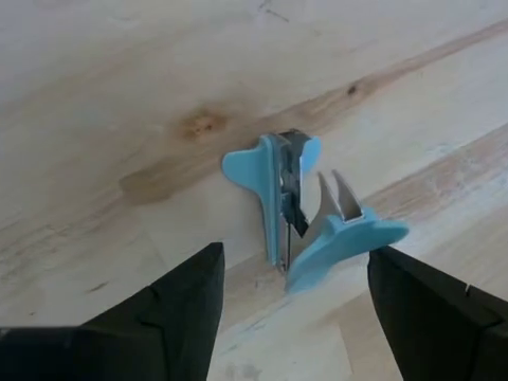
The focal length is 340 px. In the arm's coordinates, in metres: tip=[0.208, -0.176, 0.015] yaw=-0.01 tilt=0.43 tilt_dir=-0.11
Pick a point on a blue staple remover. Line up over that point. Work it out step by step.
Blue staple remover: at (293, 212)
Where the gripper would land: (293, 254)
Error right in the picture ≈ 0.007 m
Error up in the picture ≈ 0.008 m
Picture right, in the arm's axes = (cos(yaw), sin(yaw)) = (cos(-0.01), sin(-0.01)) = (1.000, -0.010)
Picture up, in the arm's axes = (-sin(yaw), cos(yaw)) = (0.010, 1.000)
Move = error right * picture right + error up * picture up = 0.007 * (1.000, -0.010) + 0.008 * (0.010, 1.000) = (0.007, 0.008) m
New position = tip + move = (0.208, -0.176) + (0.007, 0.008) = (0.215, -0.168) m
Distance to move = sqrt(0.007^2 + 0.008^2) = 0.011 m
Lined up to begin with (within 0.02 m)? 0.011 < 0.02, so yes
